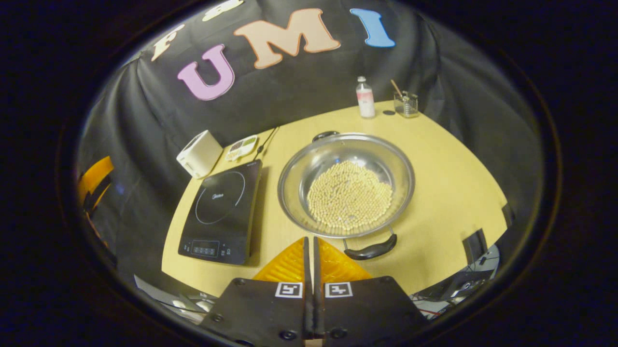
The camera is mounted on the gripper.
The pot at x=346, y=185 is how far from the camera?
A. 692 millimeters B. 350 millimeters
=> B
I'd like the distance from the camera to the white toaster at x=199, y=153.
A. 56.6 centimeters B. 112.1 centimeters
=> A
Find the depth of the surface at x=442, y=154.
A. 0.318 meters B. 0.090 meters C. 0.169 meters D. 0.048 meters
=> A
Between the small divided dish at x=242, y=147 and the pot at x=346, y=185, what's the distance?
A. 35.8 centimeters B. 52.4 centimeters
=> B
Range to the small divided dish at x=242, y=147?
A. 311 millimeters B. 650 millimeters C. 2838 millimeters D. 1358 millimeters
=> B
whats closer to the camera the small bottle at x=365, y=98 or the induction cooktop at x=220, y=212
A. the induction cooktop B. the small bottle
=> A
